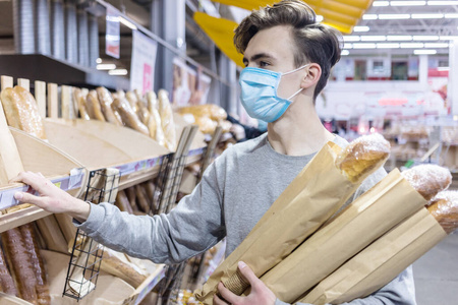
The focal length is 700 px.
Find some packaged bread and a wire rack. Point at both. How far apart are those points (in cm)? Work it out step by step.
Packaged bread: at (167, 120), depth ≈ 309.6 cm
Wire rack: at (86, 243), depth ≈ 197.5 cm
Difference in the image plane ≈ 42.2 cm
Depth difference = 309.6 - 197.5 = 112.1 cm
Total distance = √(difference in the image plane² + depth difference²) = √(42.2² + 112.1²) = 119.8 cm
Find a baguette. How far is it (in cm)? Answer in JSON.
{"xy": [363, 157], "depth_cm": 149.0}
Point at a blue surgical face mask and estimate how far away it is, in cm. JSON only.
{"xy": [264, 94], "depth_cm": 187.5}
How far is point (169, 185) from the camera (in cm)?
258.3
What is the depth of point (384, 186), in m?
1.536
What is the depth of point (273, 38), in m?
1.848
